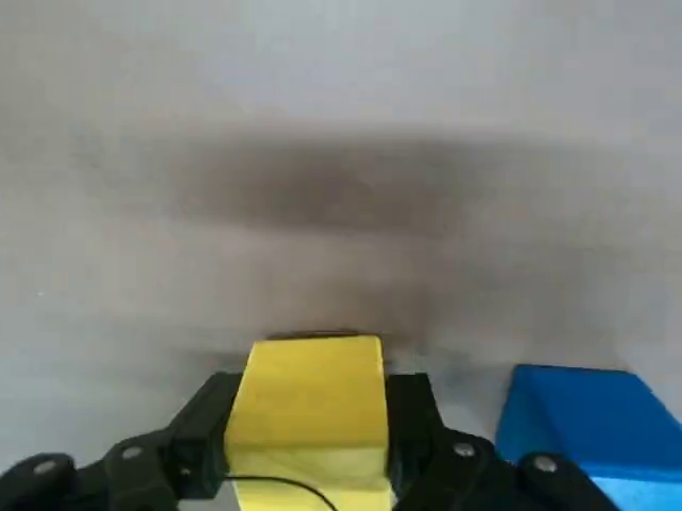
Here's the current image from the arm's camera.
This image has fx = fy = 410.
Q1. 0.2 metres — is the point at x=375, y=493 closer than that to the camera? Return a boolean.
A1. true

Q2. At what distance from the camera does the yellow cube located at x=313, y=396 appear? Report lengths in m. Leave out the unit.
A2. 0.126

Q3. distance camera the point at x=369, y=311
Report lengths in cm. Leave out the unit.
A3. 16.3

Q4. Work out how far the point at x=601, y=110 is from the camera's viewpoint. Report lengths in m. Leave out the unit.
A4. 0.128

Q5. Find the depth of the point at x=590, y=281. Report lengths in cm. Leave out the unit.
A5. 15.3

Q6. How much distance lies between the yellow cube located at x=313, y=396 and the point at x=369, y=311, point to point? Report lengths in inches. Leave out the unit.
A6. 1.8

